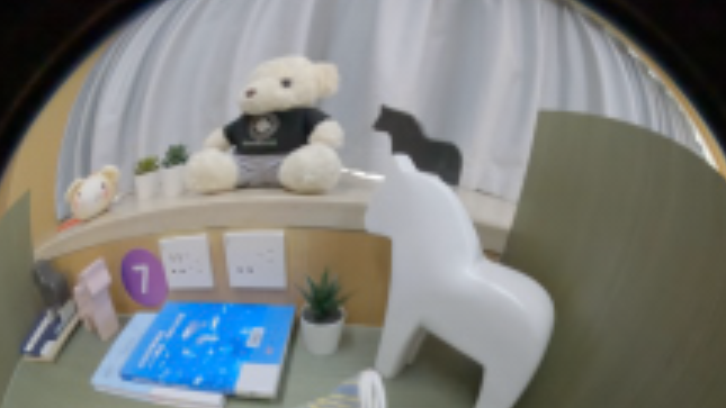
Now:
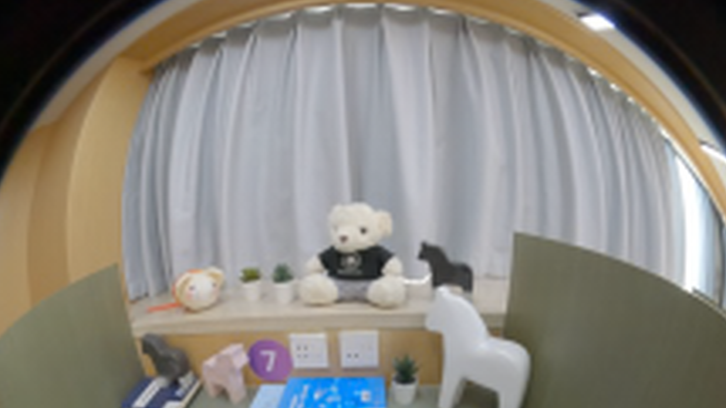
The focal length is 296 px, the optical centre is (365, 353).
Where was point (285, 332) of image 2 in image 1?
[157, 236]
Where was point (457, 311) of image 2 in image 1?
[425, 199]
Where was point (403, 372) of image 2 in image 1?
[318, 302]
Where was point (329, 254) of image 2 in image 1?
[238, 124]
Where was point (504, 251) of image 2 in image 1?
[508, 164]
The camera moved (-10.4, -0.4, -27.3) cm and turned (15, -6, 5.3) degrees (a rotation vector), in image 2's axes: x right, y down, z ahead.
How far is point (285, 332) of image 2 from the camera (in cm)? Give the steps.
Match in image 1: (157, 236)
Lens distortion: too large to triangulate
Depth by eye: about 67.6 cm
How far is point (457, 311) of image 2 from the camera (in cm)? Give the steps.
Match in image 1: (425, 199)
Lens distortion: too large to triangulate
Depth by eye: about 54.9 cm
